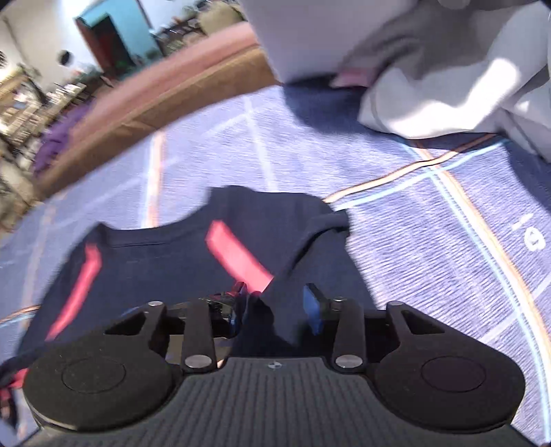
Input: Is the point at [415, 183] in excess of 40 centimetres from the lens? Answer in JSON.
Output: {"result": false}
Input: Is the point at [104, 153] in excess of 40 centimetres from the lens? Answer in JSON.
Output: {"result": true}
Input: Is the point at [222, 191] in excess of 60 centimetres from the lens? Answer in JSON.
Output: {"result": false}
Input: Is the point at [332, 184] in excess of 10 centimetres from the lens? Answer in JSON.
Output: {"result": true}
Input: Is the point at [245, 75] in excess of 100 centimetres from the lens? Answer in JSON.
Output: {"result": false}
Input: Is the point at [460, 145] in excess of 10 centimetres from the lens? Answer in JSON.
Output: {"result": true}
